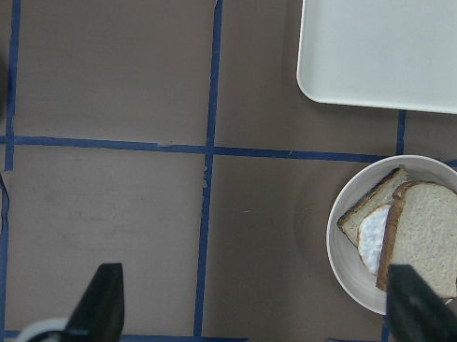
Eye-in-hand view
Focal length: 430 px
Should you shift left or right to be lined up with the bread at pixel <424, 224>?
That's right.
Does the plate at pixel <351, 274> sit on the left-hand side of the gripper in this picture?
No.
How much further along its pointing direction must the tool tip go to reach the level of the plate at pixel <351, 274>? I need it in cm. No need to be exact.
About 36 cm.
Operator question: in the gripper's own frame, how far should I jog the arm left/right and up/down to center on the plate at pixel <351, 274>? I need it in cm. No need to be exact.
Move 15 cm right and 17 cm down.
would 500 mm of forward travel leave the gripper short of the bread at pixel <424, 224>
No.
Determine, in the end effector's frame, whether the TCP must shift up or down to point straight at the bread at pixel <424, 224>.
Go down.
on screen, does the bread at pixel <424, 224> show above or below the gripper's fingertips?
In the camera image, the bread at pixel <424, 224> is above the gripper's fingertips.
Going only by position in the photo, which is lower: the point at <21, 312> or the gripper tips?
In the photo, the point at <21, 312> appears lower than the gripper tips.
